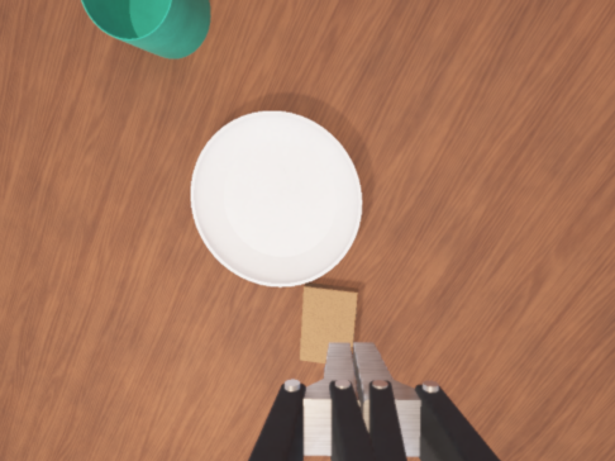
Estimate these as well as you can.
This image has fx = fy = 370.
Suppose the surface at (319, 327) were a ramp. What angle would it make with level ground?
0°

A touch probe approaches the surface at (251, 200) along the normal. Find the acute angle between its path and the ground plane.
90°

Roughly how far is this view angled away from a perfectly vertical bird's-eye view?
16°

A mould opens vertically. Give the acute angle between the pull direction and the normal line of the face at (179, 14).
90°

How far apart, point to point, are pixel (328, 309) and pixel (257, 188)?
16 cm

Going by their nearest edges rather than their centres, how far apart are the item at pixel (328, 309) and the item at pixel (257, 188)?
1 cm

